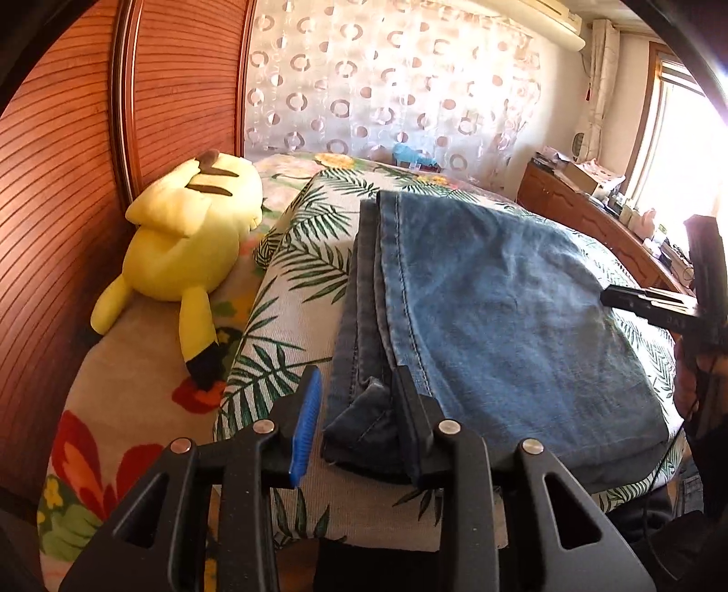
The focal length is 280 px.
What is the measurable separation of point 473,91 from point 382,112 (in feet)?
2.257

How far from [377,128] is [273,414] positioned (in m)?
2.064

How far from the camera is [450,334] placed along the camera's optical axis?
160 millimetres

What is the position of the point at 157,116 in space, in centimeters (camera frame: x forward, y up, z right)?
(43.4, 45.8, -48.3)

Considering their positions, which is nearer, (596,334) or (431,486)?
(431,486)

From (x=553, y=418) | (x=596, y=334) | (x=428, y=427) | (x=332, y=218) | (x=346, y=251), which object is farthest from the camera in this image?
(x=332, y=218)

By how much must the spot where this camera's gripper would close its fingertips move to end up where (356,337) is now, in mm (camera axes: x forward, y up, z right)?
(38, 16, 0)

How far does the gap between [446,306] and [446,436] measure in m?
0.114

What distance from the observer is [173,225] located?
333 millimetres

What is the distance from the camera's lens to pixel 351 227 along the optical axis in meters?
0.278

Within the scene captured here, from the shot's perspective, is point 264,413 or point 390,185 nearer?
point 264,413

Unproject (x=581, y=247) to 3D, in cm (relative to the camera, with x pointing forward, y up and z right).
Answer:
(39.8, 11.0, 42.3)

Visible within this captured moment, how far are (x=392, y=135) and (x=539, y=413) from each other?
2.053 meters

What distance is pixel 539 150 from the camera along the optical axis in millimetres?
1648

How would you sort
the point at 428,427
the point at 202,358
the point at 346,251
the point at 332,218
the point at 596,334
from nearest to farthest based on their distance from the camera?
the point at 428,427, the point at 596,334, the point at 346,251, the point at 332,218, the point at 202,358

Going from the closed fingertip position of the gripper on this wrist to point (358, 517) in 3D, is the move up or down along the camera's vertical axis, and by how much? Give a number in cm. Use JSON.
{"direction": "down", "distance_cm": 6.2}

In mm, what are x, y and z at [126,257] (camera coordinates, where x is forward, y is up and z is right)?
(359, 83, -396)

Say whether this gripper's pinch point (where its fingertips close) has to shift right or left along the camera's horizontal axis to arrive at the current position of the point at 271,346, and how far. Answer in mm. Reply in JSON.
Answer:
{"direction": "left", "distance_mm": 51}

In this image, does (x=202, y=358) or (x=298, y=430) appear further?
(x=202, y=358)

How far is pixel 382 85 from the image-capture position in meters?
1.468

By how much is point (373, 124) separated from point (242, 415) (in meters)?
2.041

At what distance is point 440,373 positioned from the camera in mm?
139

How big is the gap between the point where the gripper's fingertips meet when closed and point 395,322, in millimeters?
43

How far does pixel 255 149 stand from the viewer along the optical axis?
177.0cm

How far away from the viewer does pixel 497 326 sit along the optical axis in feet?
0.547

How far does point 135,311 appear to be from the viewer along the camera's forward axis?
1.338 feet

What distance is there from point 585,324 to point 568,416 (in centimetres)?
9.2
